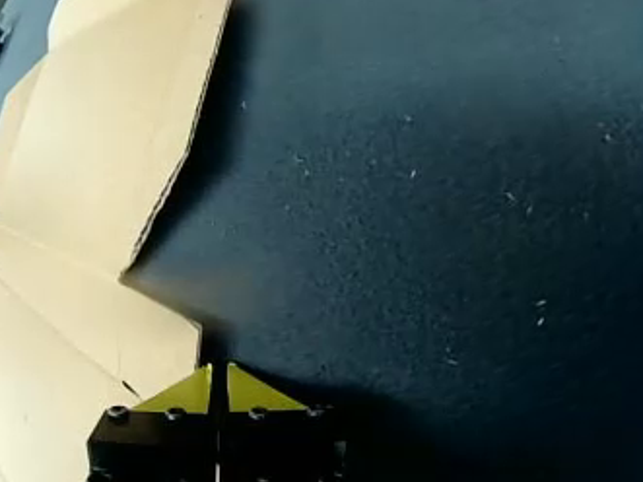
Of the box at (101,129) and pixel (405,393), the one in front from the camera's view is pixel (405,393).
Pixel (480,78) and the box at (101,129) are 15.1 centimeters apart.
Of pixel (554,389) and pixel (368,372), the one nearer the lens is pixel (554,389).
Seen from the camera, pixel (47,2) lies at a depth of 28.7 centimeters.
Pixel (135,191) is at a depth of 13.2 centimeters.
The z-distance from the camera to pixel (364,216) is 9.4 centimeters.
